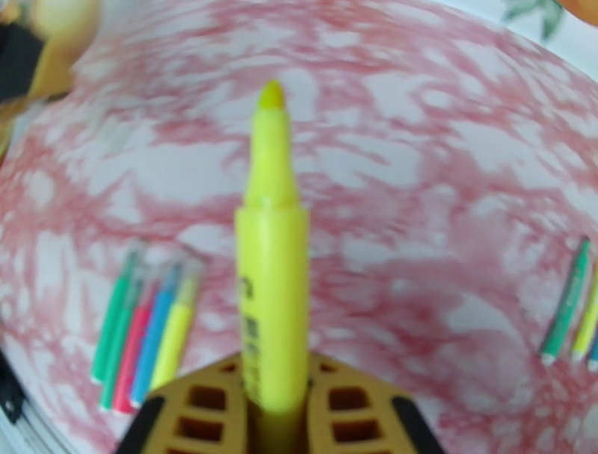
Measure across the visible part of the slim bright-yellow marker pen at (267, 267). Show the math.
Real size ≈ 1.4 cm
Endpoints: (237, 267), (308, 267)
Size in pixels = 308 - 237 = 71 px
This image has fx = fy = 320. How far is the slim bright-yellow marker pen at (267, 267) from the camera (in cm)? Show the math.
Depth = focal length · real size / size in pixels = 320 · 1.4 / 71 = 6.3 cm
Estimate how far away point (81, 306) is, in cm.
23.7
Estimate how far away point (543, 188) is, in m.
0.203
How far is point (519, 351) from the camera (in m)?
0.160
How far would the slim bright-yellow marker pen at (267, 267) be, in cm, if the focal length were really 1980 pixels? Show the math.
Depth = focal length · real size / size in pixels = 1980 · 1.4 / 71 = 39.0 cm
